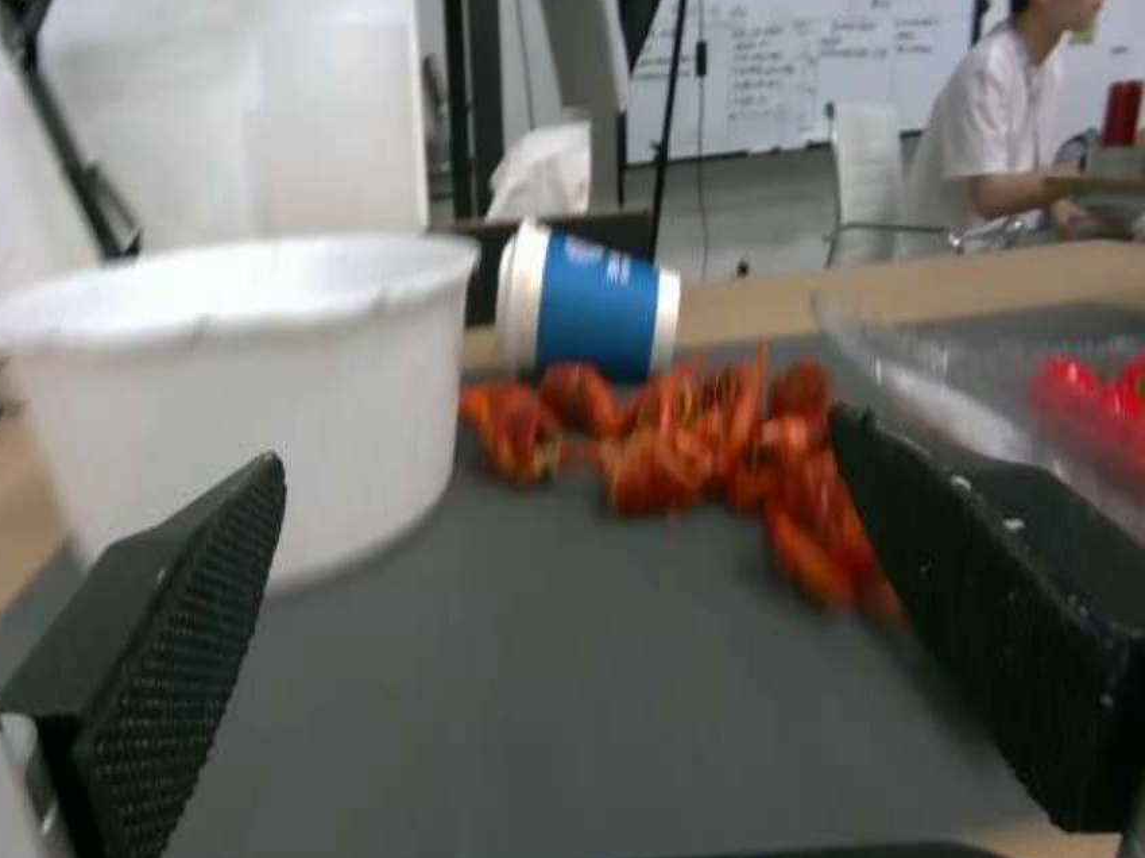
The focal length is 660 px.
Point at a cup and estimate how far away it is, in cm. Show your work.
Position in the image: (580, 301)
Endpoints: (498, 292), (679, 310)
Size in the image = √((679 - 498)² + (310 - 292)²) = 182 px
True size ≈ 12.7 cm
Depth = focal length · true size / size in the image = 660 · 12.7 / 182 = 46.1 cm
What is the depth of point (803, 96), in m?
2.500
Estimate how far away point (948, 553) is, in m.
0.090
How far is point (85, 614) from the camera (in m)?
0.081
